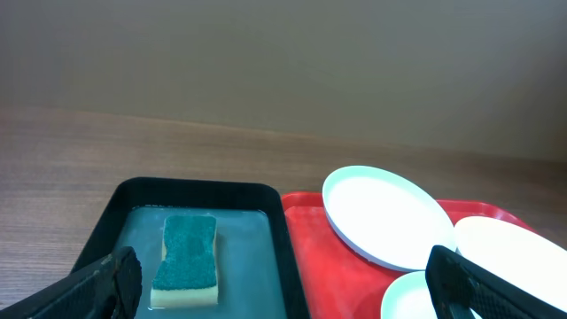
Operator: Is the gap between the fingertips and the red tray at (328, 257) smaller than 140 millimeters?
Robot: No
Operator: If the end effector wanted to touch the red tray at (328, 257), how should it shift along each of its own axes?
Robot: Right 52 millimeters; down 178 millimeters; forward 182 millimeters
